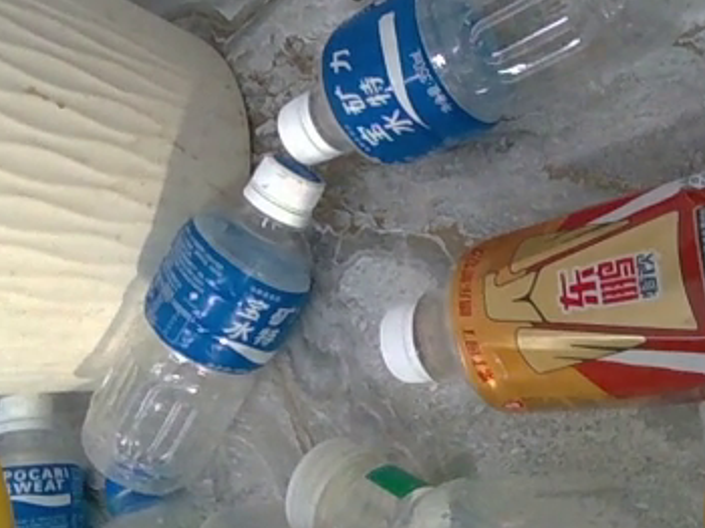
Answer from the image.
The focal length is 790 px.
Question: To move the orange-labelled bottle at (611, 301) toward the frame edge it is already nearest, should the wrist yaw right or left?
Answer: Left.

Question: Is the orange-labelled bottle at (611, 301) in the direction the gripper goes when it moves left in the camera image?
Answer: No.

